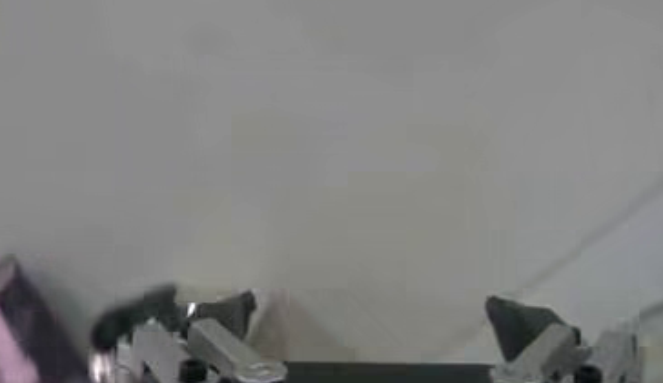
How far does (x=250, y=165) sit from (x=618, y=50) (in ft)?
1.428

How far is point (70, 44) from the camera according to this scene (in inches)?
29.69

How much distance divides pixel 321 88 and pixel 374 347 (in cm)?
32.3

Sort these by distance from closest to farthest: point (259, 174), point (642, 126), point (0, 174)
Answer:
point (642, 126), point (259, 174), point (0, 174)

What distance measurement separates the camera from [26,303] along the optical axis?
0.820 meters

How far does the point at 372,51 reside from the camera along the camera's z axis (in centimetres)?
67.6

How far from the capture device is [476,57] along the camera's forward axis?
0.653m

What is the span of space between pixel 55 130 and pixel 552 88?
24.25 inches

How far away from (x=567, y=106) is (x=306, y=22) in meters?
0.306

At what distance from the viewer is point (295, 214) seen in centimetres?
73.7

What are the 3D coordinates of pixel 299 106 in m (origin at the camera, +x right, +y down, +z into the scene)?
(-0.037, -0.100, 0.708)

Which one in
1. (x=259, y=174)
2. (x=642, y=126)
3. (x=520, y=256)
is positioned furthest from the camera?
(x=259, y=174)

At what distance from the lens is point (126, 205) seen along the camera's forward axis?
0.784 metres

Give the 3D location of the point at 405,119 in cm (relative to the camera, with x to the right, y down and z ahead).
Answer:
(8.5, -8.3, 68.4)

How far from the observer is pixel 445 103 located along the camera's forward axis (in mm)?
671

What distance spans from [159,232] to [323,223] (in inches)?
8.59

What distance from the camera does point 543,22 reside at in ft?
2.074

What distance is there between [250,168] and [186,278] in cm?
17.4

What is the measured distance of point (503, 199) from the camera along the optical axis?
0.679m

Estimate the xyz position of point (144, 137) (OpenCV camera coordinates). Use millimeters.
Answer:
(-234, -68, 759)

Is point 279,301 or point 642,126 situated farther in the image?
point 279,301

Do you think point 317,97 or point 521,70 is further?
point 317,97
